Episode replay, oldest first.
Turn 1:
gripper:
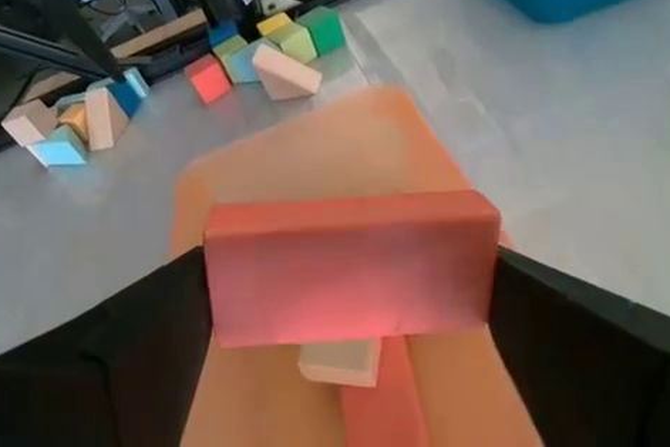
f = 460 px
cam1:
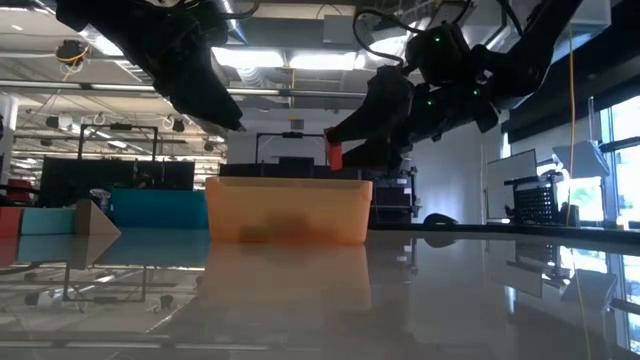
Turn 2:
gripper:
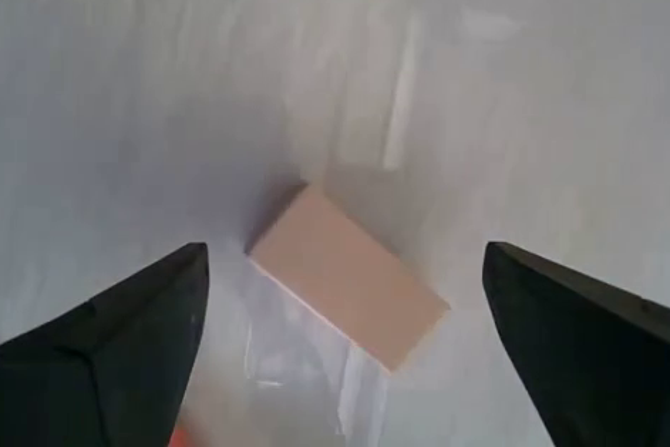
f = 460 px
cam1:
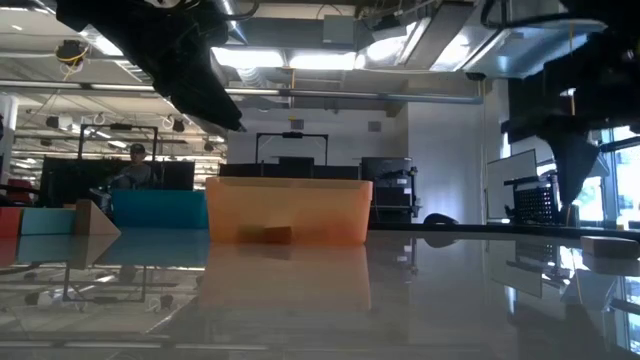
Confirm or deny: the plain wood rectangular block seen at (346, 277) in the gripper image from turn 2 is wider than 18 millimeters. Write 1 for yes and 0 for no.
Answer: 1
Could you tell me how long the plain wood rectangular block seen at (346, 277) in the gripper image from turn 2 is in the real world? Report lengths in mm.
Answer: Best guess, 61 millimeters.
